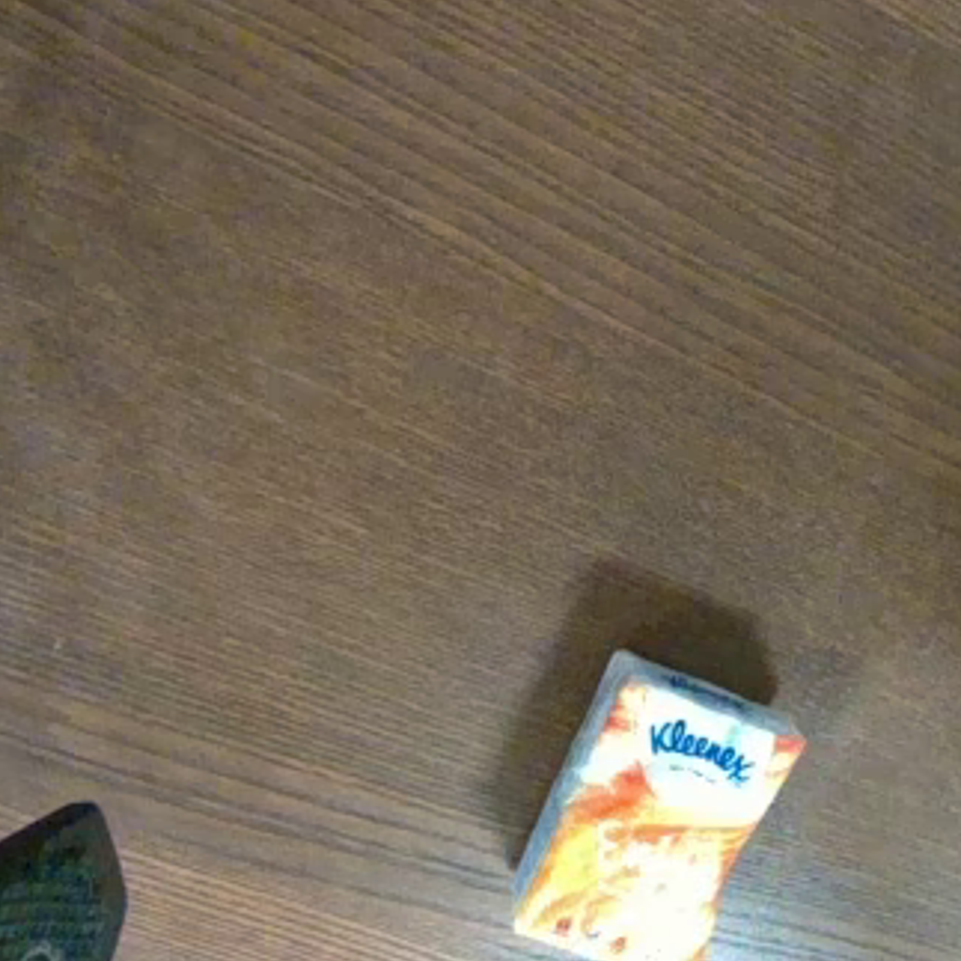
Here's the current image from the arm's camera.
At its longest, the packet at column 679, row 760 measures roughly 7.5 centimeters.
